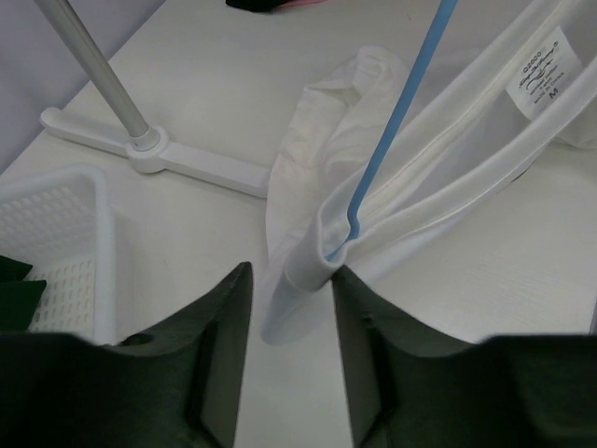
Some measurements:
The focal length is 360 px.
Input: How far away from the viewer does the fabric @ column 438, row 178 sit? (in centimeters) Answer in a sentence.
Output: From the lens, the fabric @ column 438, row 178 is about 15.6 cm away.
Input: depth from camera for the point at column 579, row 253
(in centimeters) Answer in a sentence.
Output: The camera is separated from the point at column 579, row 253 by 33.7 cm.
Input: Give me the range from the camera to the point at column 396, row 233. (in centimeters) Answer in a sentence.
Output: Seen from the camera, the point at column 396, row 233 lies at a depth of 15.8 cm.
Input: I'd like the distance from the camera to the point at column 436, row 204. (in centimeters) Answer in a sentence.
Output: The depth of the point at column 436, row 204 is 15.4 cm.
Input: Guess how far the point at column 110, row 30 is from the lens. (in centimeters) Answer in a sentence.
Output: Seen from the camera, the point at column 110, row 30 lies at a depth of 56.6 cm.
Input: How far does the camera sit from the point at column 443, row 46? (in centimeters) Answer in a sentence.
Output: The photo places the point at column 443, row 46 at a depth of 47.7 cm.
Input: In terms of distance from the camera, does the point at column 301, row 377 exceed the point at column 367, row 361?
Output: yes
